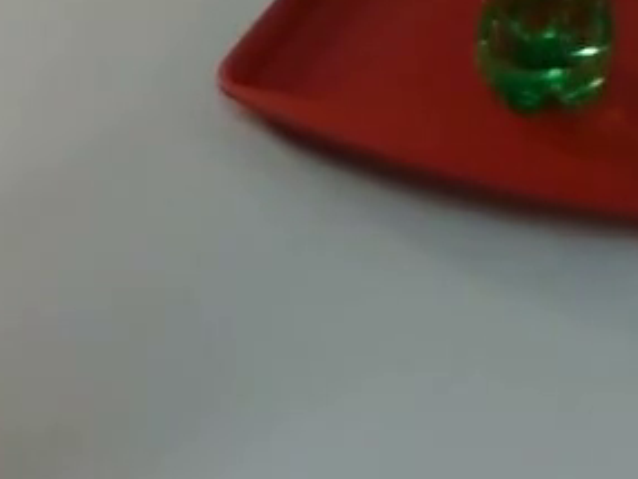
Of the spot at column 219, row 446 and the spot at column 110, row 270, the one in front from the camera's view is the spot at column 219, row 446.
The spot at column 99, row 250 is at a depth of 58.0 cm.
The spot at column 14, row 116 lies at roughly 65.3 cm from the camera.
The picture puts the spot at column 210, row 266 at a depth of 56.7 cm.
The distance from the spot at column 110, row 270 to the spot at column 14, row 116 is 12.1 cm.
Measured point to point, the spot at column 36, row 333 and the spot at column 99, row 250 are 5.0 cm apart.
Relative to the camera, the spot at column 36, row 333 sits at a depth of 54.8 cm.
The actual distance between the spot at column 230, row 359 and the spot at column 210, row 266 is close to 5.4 cm.
